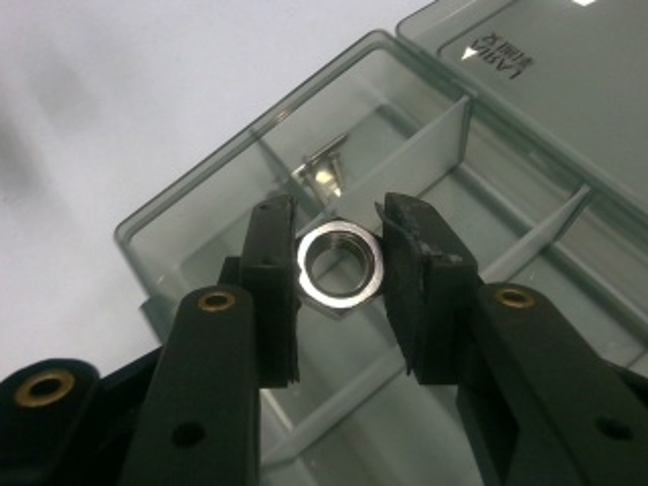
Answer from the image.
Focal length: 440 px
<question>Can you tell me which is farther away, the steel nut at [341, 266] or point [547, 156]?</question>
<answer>the steel nut at [341, 266]</answer>
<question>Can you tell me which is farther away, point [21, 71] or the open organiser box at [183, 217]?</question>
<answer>point [21, 71]</answer>
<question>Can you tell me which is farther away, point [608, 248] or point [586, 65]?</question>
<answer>point [586, 65]</answer>
